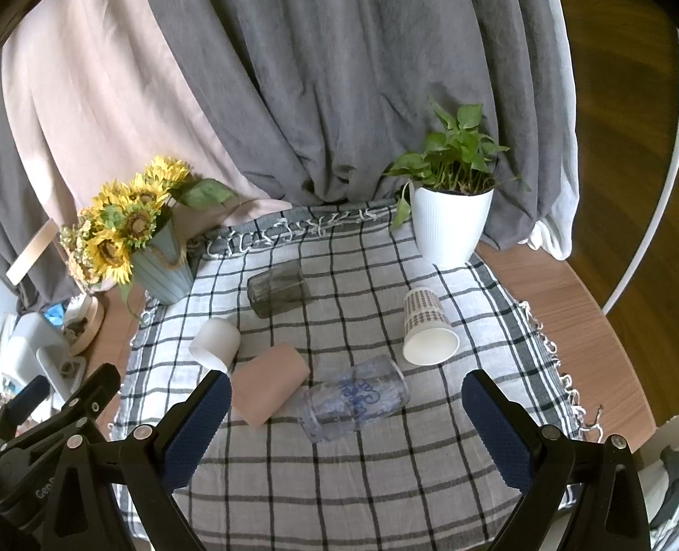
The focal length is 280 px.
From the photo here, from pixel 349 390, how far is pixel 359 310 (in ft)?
0.585

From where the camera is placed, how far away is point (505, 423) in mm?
67

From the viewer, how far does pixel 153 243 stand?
1.356ft

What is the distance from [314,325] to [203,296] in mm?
254

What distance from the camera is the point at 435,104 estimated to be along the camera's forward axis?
364mm

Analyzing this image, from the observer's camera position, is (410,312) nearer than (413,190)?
Yes

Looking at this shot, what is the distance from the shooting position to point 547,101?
1.000 ft

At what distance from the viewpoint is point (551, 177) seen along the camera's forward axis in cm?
38.0

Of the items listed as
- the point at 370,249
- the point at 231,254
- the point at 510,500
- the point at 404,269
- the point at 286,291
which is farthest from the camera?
the point at 231,254

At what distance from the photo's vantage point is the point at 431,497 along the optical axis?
0.231 meters

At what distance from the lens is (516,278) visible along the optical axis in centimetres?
44.7

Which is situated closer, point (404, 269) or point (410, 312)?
point (410, 312)

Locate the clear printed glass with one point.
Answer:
[357, 397]

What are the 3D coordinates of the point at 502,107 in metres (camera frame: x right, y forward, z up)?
(0.274, 0.360, 0.293)

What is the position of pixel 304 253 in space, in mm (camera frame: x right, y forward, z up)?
(-69, 565, 44)

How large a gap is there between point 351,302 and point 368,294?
0.103 ft

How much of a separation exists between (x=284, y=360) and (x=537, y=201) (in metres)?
0.508

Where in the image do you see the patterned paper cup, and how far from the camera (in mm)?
(426,327), 326 mm

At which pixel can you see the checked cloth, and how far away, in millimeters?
(341, 471), 271 millimeters

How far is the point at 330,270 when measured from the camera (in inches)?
20.51
